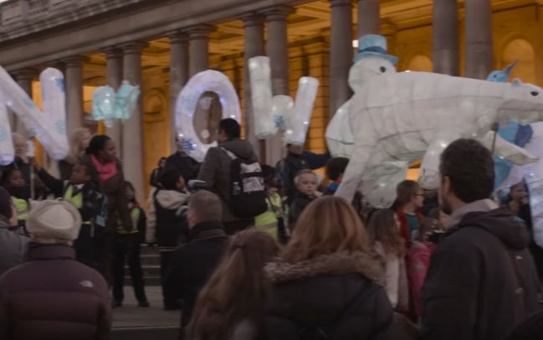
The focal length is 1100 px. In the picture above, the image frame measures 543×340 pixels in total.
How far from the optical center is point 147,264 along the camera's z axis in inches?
822

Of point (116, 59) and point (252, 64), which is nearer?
point (252, 64)

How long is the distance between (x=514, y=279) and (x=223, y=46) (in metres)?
37.4

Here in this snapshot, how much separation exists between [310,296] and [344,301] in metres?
0.15

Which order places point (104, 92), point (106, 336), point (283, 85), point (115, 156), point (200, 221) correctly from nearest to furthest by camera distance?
1. point (106, 336)
2. point (200, 221)
3. point (115, 156)
4. point (104, 92)
5. point (283, 85)

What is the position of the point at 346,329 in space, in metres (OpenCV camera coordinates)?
(0.33, 0.70, 4.84)

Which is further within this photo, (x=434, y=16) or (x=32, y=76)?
(x=32, y=76)

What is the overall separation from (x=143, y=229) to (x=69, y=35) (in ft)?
89.2

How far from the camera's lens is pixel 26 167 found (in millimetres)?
12750

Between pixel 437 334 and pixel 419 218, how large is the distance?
21.6 feet

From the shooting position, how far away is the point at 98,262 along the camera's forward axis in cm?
1260

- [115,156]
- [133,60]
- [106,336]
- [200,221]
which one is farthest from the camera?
[133,60]

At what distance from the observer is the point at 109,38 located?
39312 mm

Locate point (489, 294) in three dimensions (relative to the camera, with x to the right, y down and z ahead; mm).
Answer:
(971, 553, 4887)

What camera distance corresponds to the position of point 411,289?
32.4ft

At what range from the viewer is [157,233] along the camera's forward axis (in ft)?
45.6

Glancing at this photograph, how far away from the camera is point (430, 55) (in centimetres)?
3506

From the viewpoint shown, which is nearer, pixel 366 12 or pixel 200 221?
pixel 200 221

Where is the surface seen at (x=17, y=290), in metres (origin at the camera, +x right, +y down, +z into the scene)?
(-1.30, 0.62, 5.64)

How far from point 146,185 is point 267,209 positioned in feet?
113

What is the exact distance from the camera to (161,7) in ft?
120

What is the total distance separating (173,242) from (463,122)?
4782 mm

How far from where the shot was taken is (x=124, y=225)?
43.4 ft
